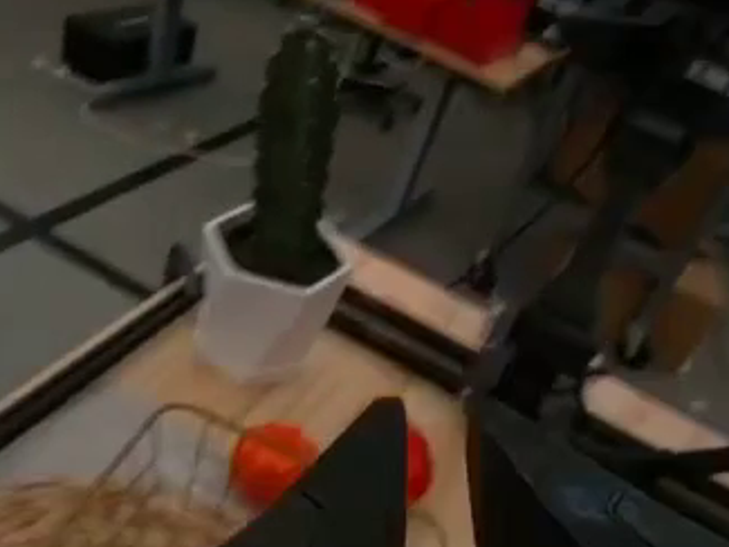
Q1. Which has the lower depth value, the surface at 451,236 or the surface at 135,357?
A1. The surface at 135,357

Q2. please estimate depth for the surface at 662,492
A2. About 2.6 feet

Q3. I want the one farther from the camera, the surface at 63,41 or the surface at 120,420.
A3. The surface at 63,41

Q4. The surface at 164,102 from the surface at 662,492, distance?
A4. About 9.2 feet

Q5. Work out how far the surface at 164,102 is from the camera's viewpoint.
A5. About 10.3 feet

Q6. How much distance lies between the surface at 120,420 and the surface at 451,236, point to point?
A6. About 7.6 feet

